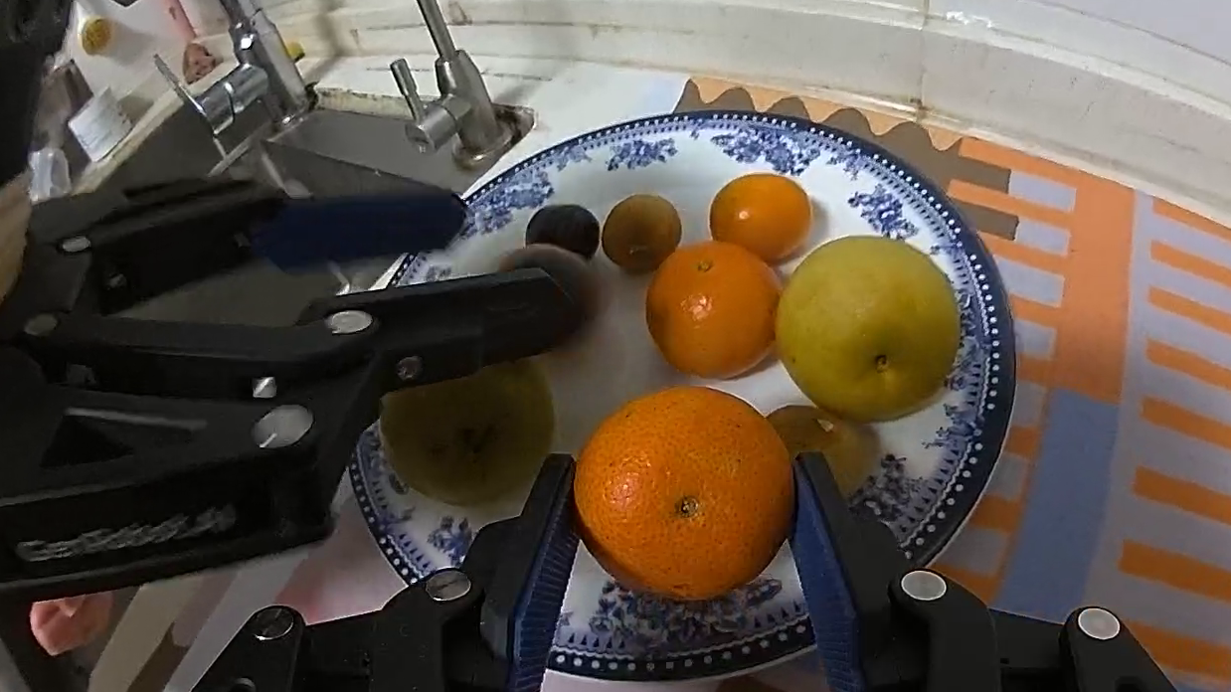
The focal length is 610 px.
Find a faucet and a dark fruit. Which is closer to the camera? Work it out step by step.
Faucet: at (466, 115), depth ≈ 30.2 cm
Dark fruit: at (561, 224), depth ≈ 21.1 cm
Compare the depths: 21.1 < 30.2
Closer: dark fruit
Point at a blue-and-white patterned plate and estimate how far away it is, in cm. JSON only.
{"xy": [936, 456], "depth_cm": 14.5}
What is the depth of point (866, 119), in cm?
24.8
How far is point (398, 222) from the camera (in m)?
0.149
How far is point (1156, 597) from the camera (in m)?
0.114
